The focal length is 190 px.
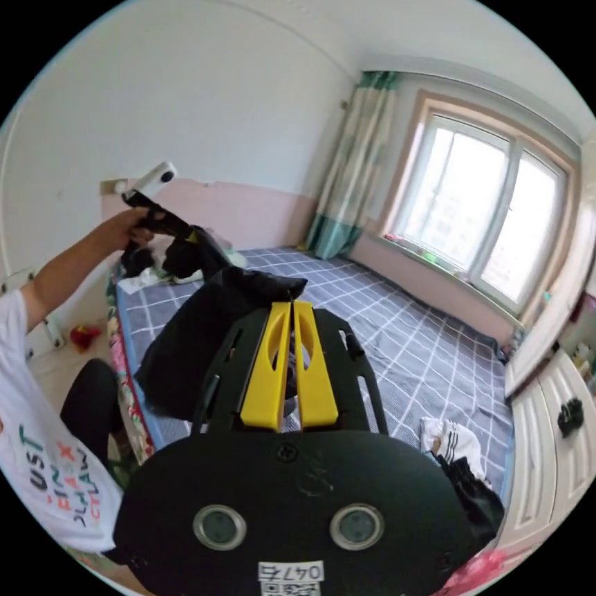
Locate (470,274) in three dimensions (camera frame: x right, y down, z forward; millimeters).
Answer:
(1516, -225, 1299)

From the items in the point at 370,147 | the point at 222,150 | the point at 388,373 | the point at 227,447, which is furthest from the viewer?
the point at 370,147

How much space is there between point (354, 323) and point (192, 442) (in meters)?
1.120

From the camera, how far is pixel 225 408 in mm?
59

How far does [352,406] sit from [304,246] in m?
2.091

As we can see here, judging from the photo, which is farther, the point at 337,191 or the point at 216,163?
the point at 337,191

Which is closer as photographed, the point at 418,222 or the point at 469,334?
the point at 469,334

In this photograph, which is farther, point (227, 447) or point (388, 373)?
point (388, 373)

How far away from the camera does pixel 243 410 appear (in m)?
0.060

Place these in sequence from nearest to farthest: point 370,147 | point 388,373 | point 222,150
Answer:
point 388,373, point 222,150, point 370,147

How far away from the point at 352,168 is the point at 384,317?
134.7 centimetres

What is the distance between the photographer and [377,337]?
3.415 feet

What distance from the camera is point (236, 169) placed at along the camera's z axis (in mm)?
1226

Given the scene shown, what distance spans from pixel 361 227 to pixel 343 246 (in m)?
0.271

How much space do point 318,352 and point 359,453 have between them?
0.045m

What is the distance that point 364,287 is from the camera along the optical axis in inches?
62.27

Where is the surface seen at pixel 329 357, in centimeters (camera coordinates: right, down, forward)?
(1.3, 2.5, 8.0)

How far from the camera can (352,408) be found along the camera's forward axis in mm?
60

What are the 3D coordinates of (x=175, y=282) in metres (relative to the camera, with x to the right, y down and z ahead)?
(-0.700, -0.094, 0.990)

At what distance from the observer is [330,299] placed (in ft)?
4.126

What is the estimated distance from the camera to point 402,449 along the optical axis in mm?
41

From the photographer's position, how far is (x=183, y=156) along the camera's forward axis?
0.936 meters

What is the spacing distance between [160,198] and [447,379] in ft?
6.737
